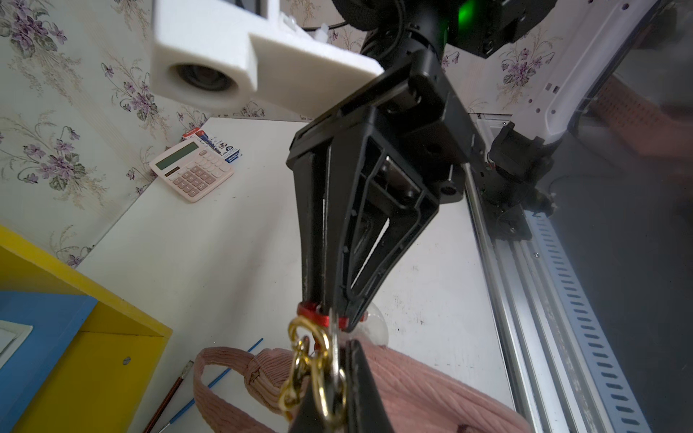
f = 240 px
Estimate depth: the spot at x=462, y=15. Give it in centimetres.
15.7 centimetres
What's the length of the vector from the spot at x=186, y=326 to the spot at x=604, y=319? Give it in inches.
24.1 inches
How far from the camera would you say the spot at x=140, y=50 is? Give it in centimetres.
55.6 centimetres
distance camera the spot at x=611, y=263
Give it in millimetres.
403 millimetres
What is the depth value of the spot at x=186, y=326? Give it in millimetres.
363 millimetres
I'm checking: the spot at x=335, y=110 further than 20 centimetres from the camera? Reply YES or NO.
NO
